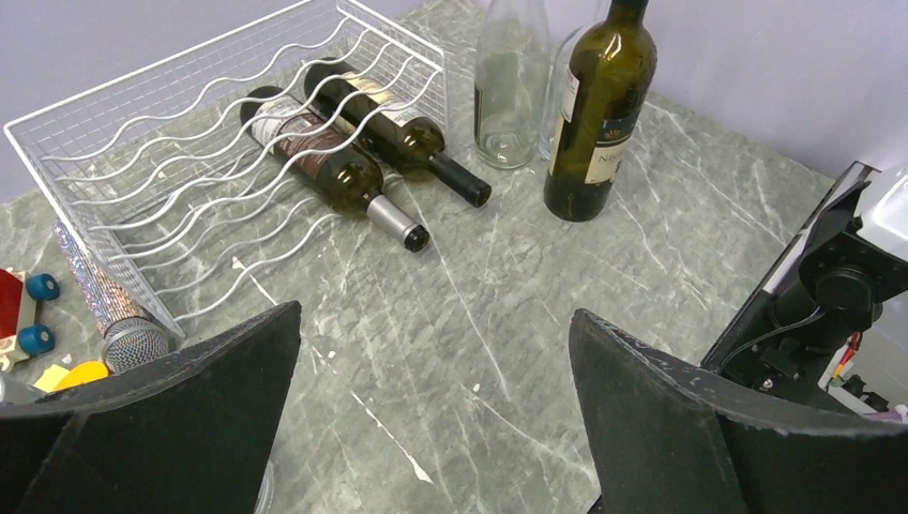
the dark bottle @ (402,136) separation from fingertips ... 41 centimeters.
the glittery tube side-to-side offset from the jaws ... 32 centimeters left.
left/right shift for the wine bottle @ (613,58) ... 14 centimeters right.
end effector approach distance the glittery tube ... 16 centimeters.
